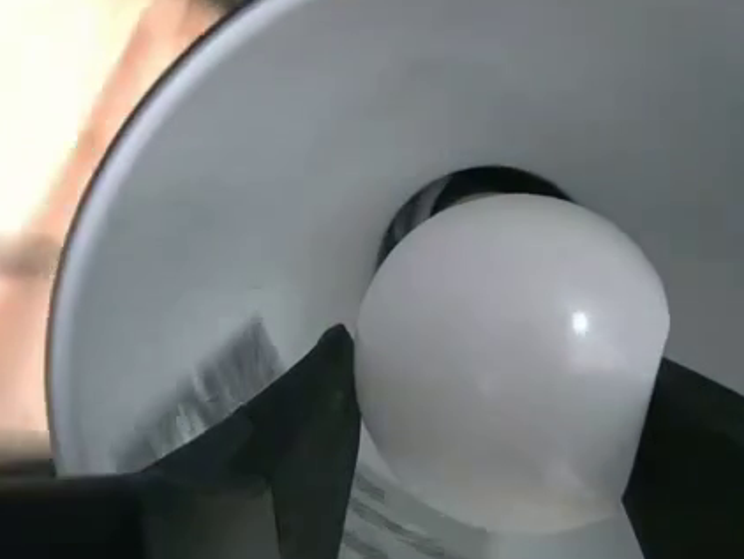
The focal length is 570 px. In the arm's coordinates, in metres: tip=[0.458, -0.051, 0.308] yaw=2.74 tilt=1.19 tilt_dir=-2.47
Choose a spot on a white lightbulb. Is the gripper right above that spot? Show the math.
White lightbulb: at (508, 357)
Going straight down, the gripper lands at: (496, 366)
Gap right in the picture ≈ -0.020 m (measured parallel to the ground, though from here the point appears right of the landing spot)
Gap up in the picture ≈ -0.010 m
Picture right, in the arm's axes = (cos(yaw), sin(yaw)) = (cos(2.74), sin(2.74)) = (-0.920, 0.391)
Picture up, in the arm's axes = (-sin(yaw), cos(yaw)) = (-0.391, -0.920)
Move = gap right · picture right + gap up · picture up = -0.020 · (-0.920, 0.391) + (-0.010) · (-0.391, -0.920) = (0.022, 0.001) m
New position = tip + move = (0.458, -0.051) + (0.022, 0.001) = (0.480, -0.050) m
Distance to move = √(0.022² + 0.001²) = 0.022 m
Lined up (within 0.02 m)? 0.022 ≥ 0.02, so no
